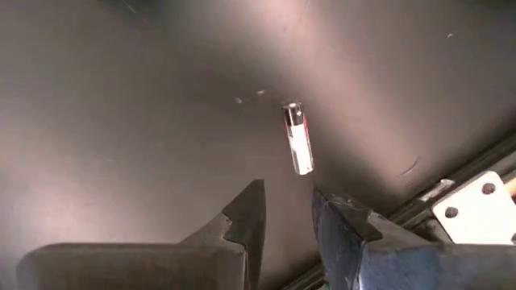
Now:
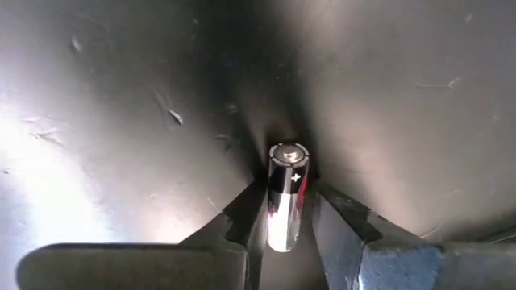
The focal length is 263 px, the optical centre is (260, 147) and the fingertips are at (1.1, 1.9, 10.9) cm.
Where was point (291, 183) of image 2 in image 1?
[296, 117]
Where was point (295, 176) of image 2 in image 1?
[298, 112]
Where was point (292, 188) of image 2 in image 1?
[298, 120]
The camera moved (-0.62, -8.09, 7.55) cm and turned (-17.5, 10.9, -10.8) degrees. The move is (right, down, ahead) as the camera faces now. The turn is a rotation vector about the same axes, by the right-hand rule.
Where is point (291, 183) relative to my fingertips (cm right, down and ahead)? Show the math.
Same point in image 1: (296, 117)
Lens distortion: small
With the camera's turn undone = (296, 117) rotated by (17.5, -10.9, 10.8) degrees = (260, 34)
Shift in y = 34 − 183 = -149 px
Pixels from centre = 34 − 147 = -113 px
Depth = (focal length × move down − pixels from centre × move ahead) / shift = (263 × (-8.09) − (-113) × 7.55) / (-149) = (-2127.67 − (-853.15)) / (-149) = -1274.52 / (-149) = 8.6 cm
Right of the camera = (x − centre x) × depth / focal length = (291 − 260) × 8.6 / 263 = 1.0 cm
Down from the camera = (y − centre y) × depth / focal length = (183 − 147) × 8.6 / 263 = 1.2 cm
Offset = (right, down, depth) − fingertips = (1.0, 1.2, 8.6) − (1.1, 1.9, 10.9) = (-0.1, -0.7, -2.3) cm
Would the fingertips close on that exact spot? maybe
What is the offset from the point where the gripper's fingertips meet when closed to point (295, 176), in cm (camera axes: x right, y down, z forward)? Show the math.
Same point in image 1: (298, 112)
Lens distortion: small
With the camera's turn undone = (298, 112) rotated by (17.5, -10.9, 10.8) degrees = (263, 29)
Shift in y = 29 − 176 = -147 px
Pixels from centre = 29 − 147 = -118 px
Depth = (focal length × move down − pixels from centre × move ahead) / shift = (263 × (-8.09) − (-118) × 7.55) / (-147) = (-2127.67 − (-890.9)) / (-147) = -1236.77 / (-147) = 8.4 cm
Right of the camera = (x − centre x) × depth / focal length = (295 − 260) × 8.4 / 263 = 1.1 cm
Down from the camera = (y − centre y) × depth / focal length = (176 − 147) × 8.4 / 263 = 0.9 cm
Offset = (right, down, depth) − fingertips = (1.1, 0.9, 8.4) − (1.1, 1.9, 10.9) = (0.0, -1.0, -2.5) cm
Would the fingertips close on that exact spot? maybe
